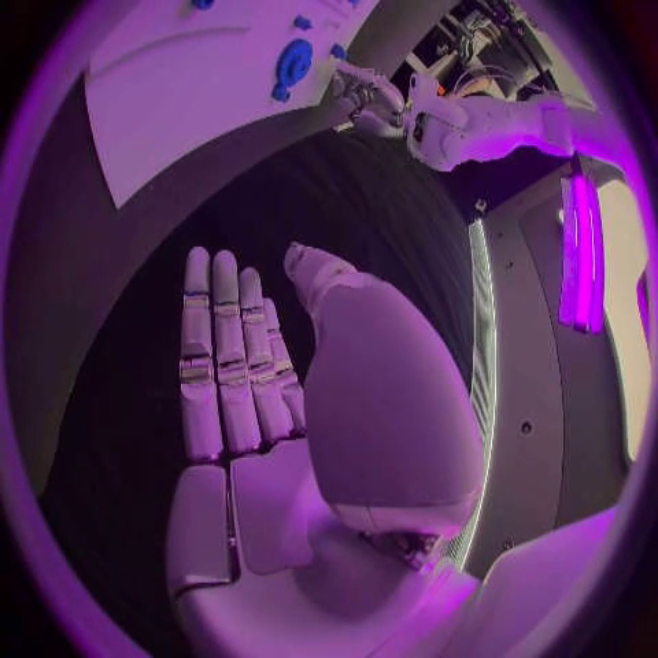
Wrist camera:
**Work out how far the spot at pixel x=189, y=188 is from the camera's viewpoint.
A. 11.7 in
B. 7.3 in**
B

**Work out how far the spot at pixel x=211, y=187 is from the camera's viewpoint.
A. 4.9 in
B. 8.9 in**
B

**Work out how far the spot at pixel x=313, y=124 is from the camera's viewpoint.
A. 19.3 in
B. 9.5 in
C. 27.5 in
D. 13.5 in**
D

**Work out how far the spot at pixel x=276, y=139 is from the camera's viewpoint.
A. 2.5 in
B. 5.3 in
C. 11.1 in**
C

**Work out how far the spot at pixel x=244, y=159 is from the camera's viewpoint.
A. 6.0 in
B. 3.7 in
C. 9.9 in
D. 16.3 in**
C

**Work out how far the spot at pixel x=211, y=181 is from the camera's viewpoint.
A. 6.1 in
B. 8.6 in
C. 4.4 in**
B

